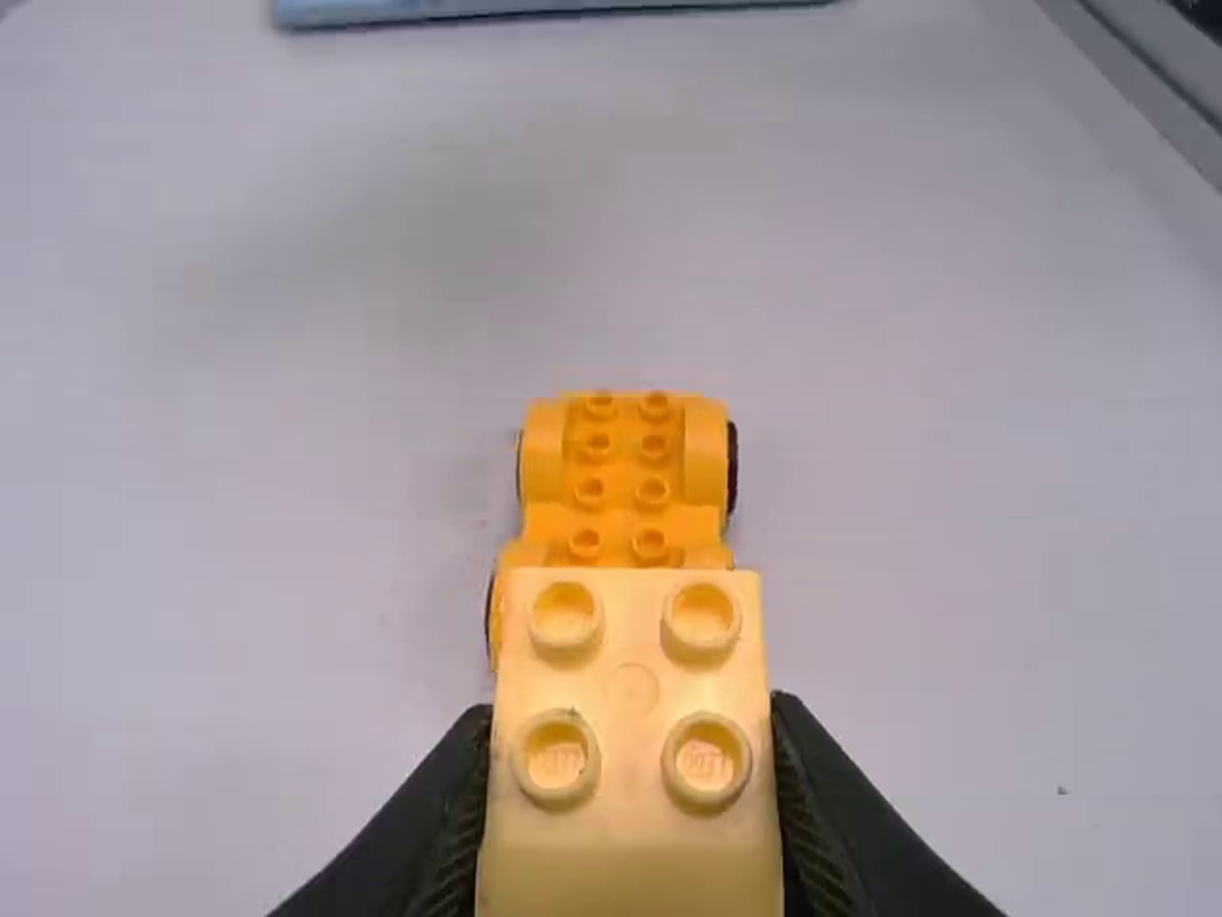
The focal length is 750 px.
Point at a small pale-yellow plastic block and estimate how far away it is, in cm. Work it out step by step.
Pixel: (631, 778)
Edges: (493, 742), (770, 742)
Size in pixels = 770 - 493 = 277 px
True size: about 3.0 cm
Depth = focal length * true size / size in pixels = 750 * 3.0 / 277 = 8.1 cm
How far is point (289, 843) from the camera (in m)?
0.166
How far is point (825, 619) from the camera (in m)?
0.195
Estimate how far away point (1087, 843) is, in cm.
15.9
